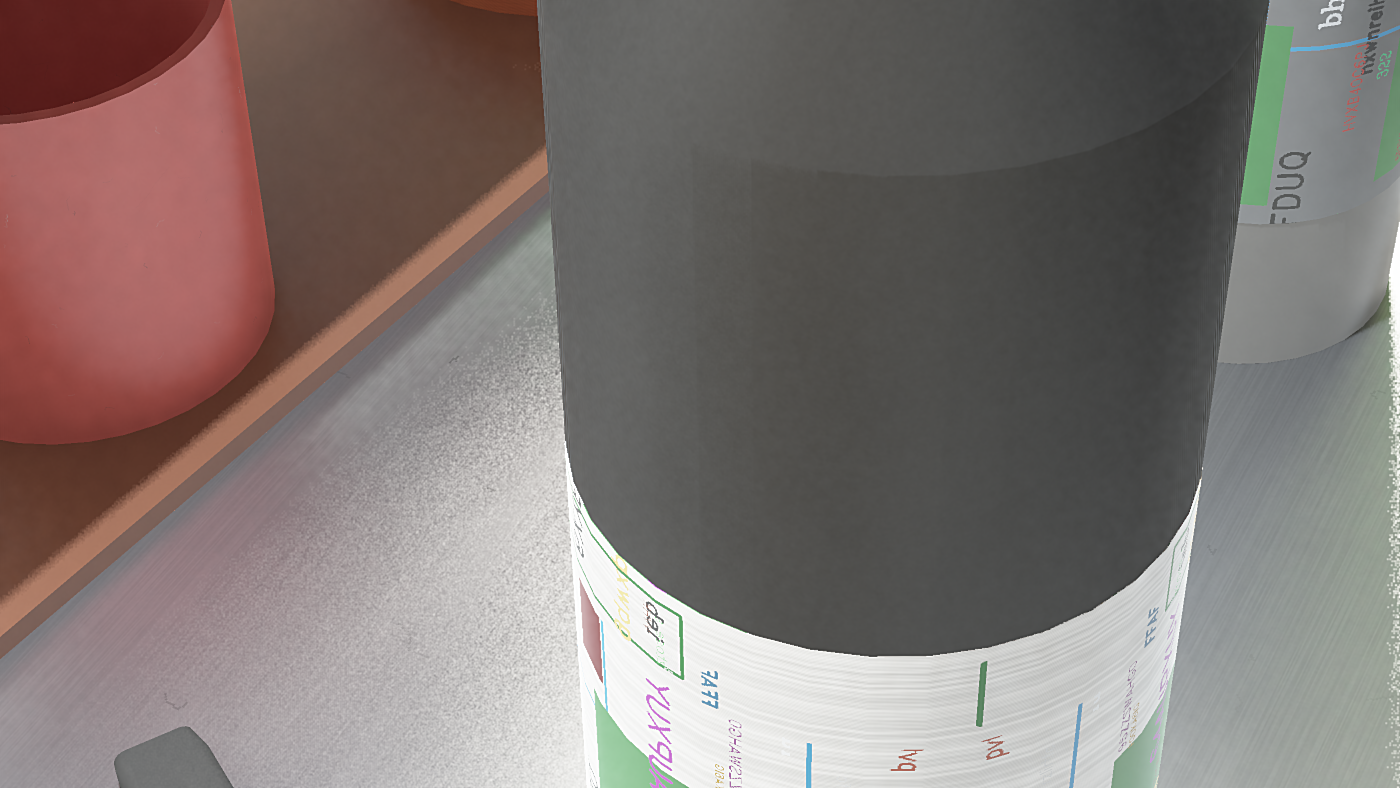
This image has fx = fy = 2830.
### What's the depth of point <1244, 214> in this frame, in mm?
604 millimeters

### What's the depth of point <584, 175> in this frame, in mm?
335 millimeters

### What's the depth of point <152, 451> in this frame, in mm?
608 millimeters

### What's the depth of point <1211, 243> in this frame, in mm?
340 millimeters

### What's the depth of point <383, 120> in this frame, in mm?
695 millimeters

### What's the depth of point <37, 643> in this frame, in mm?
574 millimeters

